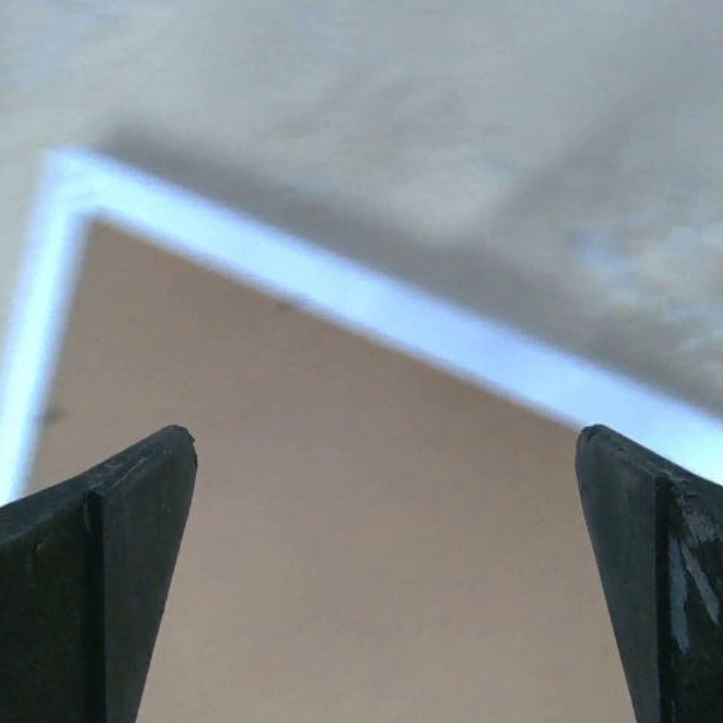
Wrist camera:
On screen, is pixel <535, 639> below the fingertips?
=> yes
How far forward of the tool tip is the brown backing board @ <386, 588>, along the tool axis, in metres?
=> 0.011
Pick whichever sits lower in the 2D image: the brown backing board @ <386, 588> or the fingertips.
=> the brown backing board @ <386, 588>
